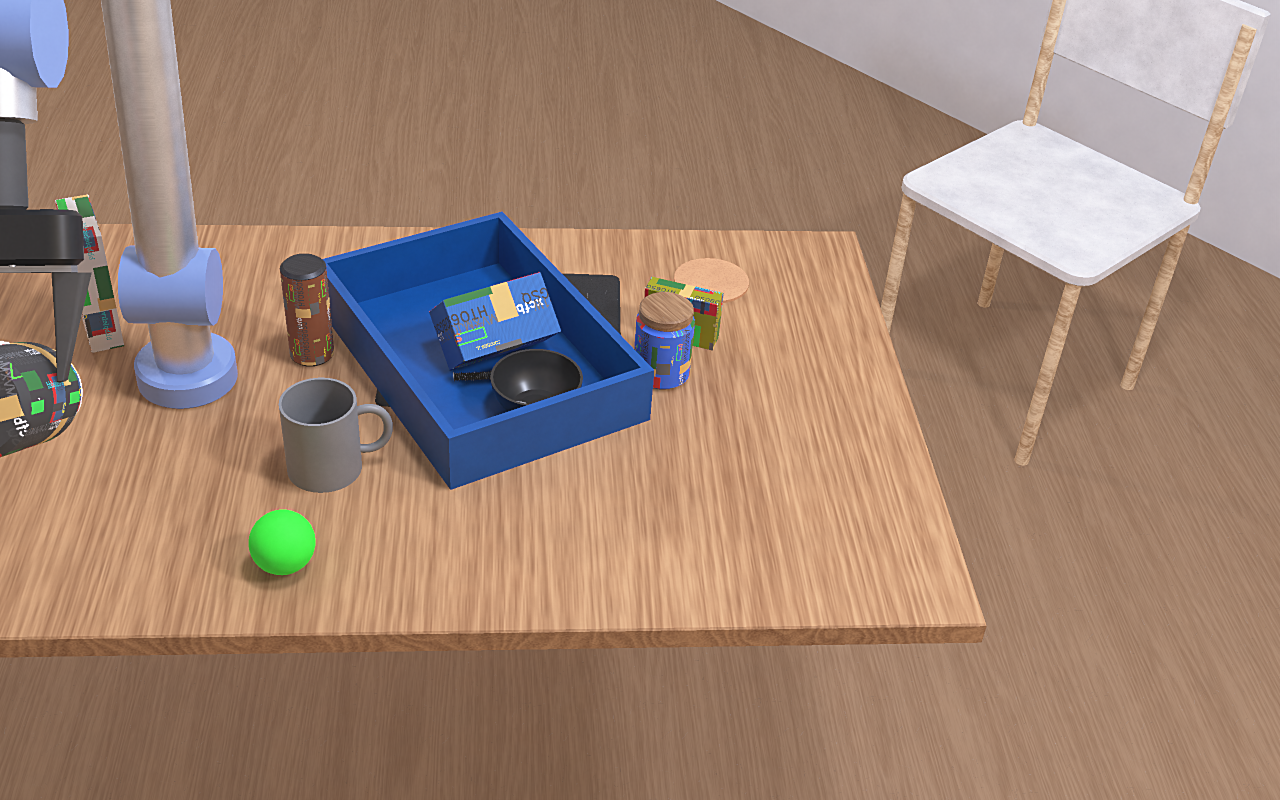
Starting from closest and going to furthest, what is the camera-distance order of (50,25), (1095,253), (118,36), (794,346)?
(50,25) → (118,36) → (794,346) → (1095,253)

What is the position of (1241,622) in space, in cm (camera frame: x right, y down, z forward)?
(106.9, 39.5, 260.9)

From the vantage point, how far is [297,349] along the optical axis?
5.772 feet

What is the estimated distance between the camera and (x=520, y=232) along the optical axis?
1.896 metres

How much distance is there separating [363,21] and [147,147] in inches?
113.16

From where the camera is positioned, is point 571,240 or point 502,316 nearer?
point 502,316

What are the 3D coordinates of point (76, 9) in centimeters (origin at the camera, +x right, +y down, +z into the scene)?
(-162.2, -112.4, 422.6)

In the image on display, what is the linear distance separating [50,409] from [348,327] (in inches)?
25.49

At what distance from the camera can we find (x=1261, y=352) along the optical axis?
3.249m

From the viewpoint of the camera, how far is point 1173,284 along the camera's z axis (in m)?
3.441

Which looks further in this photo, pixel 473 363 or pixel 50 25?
pixel 473 363

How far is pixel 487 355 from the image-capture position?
175.6 cm

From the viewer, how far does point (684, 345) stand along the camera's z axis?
68.65 inches

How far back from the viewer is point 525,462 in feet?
5.455

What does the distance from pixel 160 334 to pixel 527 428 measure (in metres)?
0.432

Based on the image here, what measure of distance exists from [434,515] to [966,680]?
4.001 ft

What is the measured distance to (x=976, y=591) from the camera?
2.631 m
